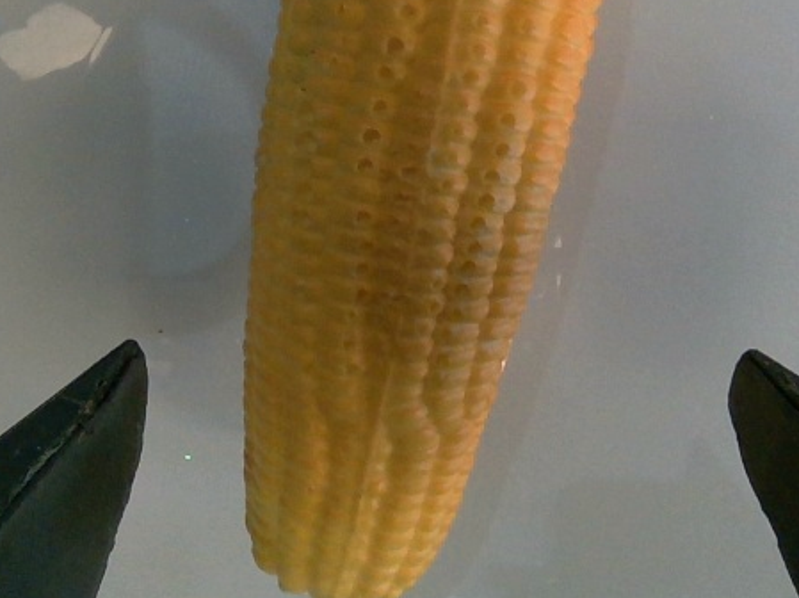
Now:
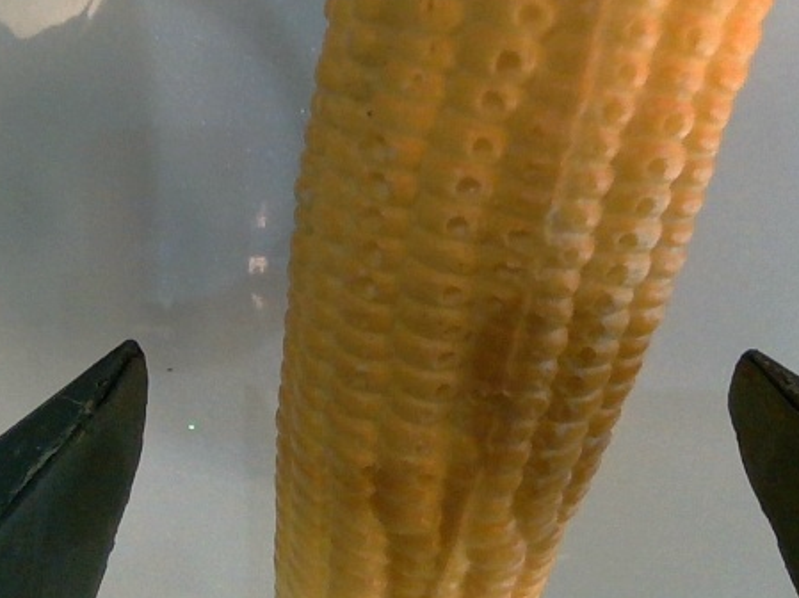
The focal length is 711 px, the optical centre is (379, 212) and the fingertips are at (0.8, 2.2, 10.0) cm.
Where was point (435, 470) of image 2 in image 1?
[358, 361]
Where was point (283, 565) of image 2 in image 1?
[251, 471]
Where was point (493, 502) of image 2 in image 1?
[405, 389]
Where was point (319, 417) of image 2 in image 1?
[273, 330]
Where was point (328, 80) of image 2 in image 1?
[276, 70]
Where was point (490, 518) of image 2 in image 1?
[404, 404]
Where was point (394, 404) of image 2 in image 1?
[327, 310]
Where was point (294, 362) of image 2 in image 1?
[258, 294]
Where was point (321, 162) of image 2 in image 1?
[272, 133]
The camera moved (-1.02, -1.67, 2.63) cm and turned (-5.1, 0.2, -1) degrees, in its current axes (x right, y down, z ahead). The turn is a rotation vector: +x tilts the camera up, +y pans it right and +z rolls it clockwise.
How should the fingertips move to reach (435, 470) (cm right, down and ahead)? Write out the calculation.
Same point in image 1: (358, 361)
Lens distortion: small
Corrected for the turn = (358, 361) rotated by (5.1, -0.2, 1) degrees = (354, 296)
Shift in y = 296 - 470 = -174 px
Pixels from centre = 296 - 212 = 84 px
Depth = (focal length · move down - pixels from centre · move ahead) / shift = (711 · (-1.67) - 84 · 2.63) / (-174) = (-1187.37 - 220.92) / (-174) = -1408.29 / (-174) = 8.1 cm
Right of the camera = (x - centre x) · depth / focal length = (435 - 379) · 8.1 / 711 = 0.6 cm
Down from the camera = (y - centre y) · depth / focal length = (470 - 212) · 8.1 / 711 = 2.9 cm
Offset = (right, down, depth) - fingertips = (0.6, 2.9, 8.1) - (0.8, 2.2, 10.0) = (-0.2, 0.7, -1.9) cm
Between the fingers? yes
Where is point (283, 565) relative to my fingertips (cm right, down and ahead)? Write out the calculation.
Same point in image 1: (251, 471)
Lens distortion: small
Corrected for the turn = (251, 471) rotated by (5.1, -0.2, 1) degrees = (248, 399)
Shift in y = 399 - 565 = -166 px
Pixels from centre = 399 - 212 = 187 px
Depth = (focal length · move down - pixels from centre · move ahead) / shift = (711 · (-1.67) - 187 · 2.63) / (-166) = (-1187.37 - 491.81) / (-166) = -1679.18 / (-166) = 10.1 cm
Right of the camera = (x - centre x) · depth / focal length = (283 - 379) · 10.1 / 711 = -1.4 cm
Down from the camera = (y - centre y) · depth / focal length = (565 - 212) · 10.1 / 711 = 5.0 cm
Offset = (right, down, depth) - fingertips = (-1.4, 5.0, 10.1) - (0.8, 2.2, 10.0) = (-2.2, 2.8, 0.1) cm
Between the fingers? no
